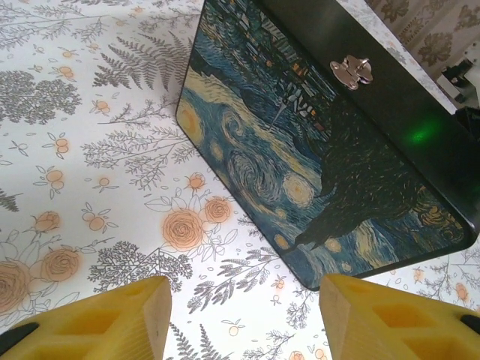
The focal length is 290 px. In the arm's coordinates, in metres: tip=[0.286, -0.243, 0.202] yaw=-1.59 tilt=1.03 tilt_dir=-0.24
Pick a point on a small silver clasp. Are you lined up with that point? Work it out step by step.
Small silver clasp: pixel (352, 72)
Where the gripper would land if it went straight down: (172, 328)
Gap right in the image ≈ 0.074 m
Gap up in the image ≈ 0.134 m
Image right, in the arm's axes = (cos(yaw), sin(yaw)) = (cos(-1.59), sin(-1.59)) = (-0.019, -1.000)
Image up, in the arm's axes = (-sin(yaw), cos(yaw)) = (1.000, -0.019)
Move = gap right * image right + gap up * image up = 0.074 * (-0.019, -1.000) + 0.134 * (1.000, -0.019) = (0.133, -0.077) m
Goal = tip + move = (0.286, -0.243) + (0.133, -0.077) = (0.419, -0.320) m
Length of the move = sqrt(0.133^2 + (-0.077)^2) = 0.154 m
Lined up (within 0.02 m)? 0.154 >= 0.02, so no
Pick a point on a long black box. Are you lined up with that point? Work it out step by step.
Long black box: pixel (338, 142)
Where the gripper would land if it went straight down: (172, 328)
Gap right in the image ≈ 0.076 m
Gap up in the image ≈ 0.100 m
Image right, in the arm's axes = (cos(yaw), sin(yaw)) = (cos(-1.59), sin(-1.59)) = (-0.019, -1.000)
Image up, in the arm's axes = (-sin(yaw), cos(yaw)) = (1.000, -0.019)
Move = gap right * image right + gap up * image up = 0.076 * (-0.019, -1.000) + 0.100 * (1.000, -0.019) = (0.099, -0.078) m
Goal = tip + move = (0.286, -0.243) + (0.099, -0.078) = (0.385, -0.321) m
Length of the move = sqrt(0.099^2 + (-0.078)^2) = 0.126 m
Lined up (within 0.02 m)? 0.126 >= 0.02, so no
